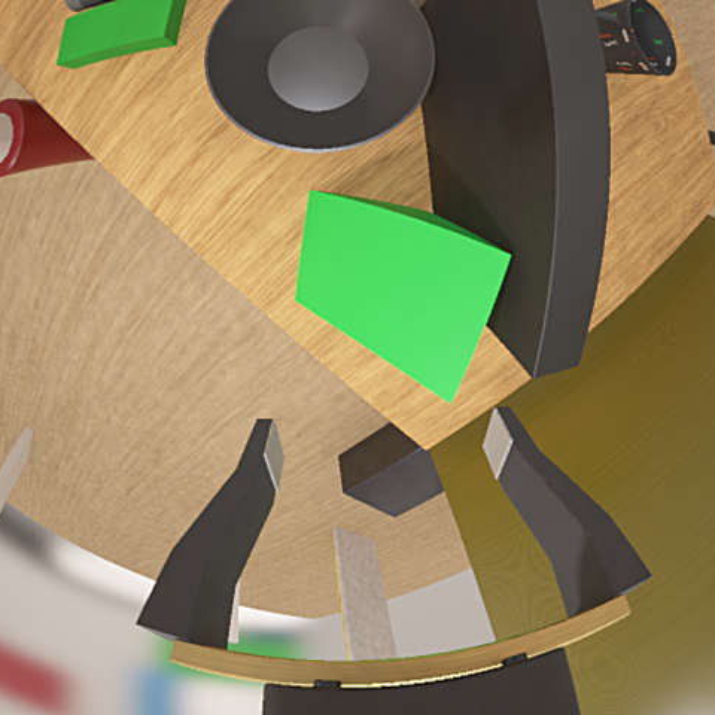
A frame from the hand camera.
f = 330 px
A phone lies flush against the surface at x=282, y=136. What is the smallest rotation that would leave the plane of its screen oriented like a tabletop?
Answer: Approx. 58°.
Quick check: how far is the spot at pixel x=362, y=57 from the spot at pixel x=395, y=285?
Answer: Approx. 20.4 centimetres.
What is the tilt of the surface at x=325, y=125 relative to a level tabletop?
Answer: Approx. 51°.
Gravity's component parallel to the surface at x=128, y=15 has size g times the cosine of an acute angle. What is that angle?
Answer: Approx. 90°.
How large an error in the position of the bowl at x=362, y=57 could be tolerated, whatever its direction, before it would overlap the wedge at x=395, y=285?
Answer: Approx. 4.3 centimetres.
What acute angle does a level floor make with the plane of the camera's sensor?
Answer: Approx. 35°.
